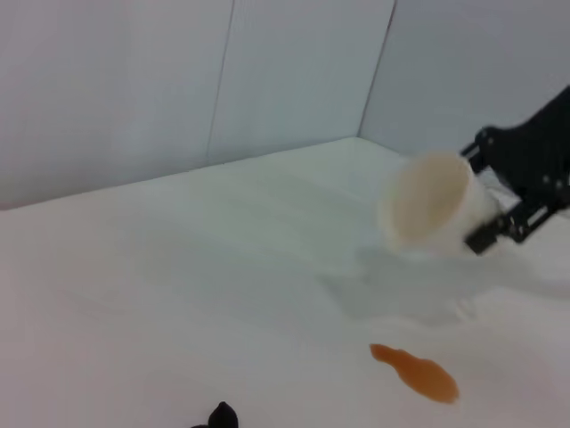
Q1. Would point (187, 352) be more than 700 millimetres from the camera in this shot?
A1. no

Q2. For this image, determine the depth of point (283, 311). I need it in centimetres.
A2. 39.9 centimetres from the camera.

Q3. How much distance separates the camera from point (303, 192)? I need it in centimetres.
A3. Approximately 63.1 centimetres.

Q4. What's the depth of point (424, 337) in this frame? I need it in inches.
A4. Somewhere near 16.4 inches.

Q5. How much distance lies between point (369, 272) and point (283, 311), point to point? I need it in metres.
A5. Best guess: 0.122 metres.

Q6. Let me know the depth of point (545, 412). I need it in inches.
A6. I'd estimate 14.6 inches.

